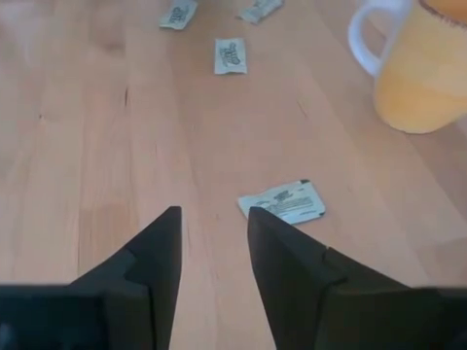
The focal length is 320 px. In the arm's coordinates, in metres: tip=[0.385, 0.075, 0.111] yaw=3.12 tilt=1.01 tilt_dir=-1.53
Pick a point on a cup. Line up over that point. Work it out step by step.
Cup: pixel (435, 69)
Spot straight below the gripper: (222, 310)
Error right in the picture ≈ 0.155 m
Error up in the picture ≈ 0.135 m
Picture right, in the arm's axes = (cos(yaw), sin(yaw)) = (cos(3.12), sin(3.12)) = (-1.000, 0.022)
Picture up, in the arm's axes = (-sin(yaw), cos(yaw)) = (-0.022, -1.000)
Move = error right × picture right + error up × picture up = 0.155 × (-1.000, 0.022) + 0.135 × (-0.022, -1.000) = (-0.158, -0.132) m
Goal = tip + move = (0.385, 0.075) + (-0.158, -0.132) = (0.227, -0.057) m
Length of the move = √((-0.158)² + (-0.132)²) = 0.206 m
Lined up before the move (within 0.02 m)? 0.206 ≥ 0.02, so no
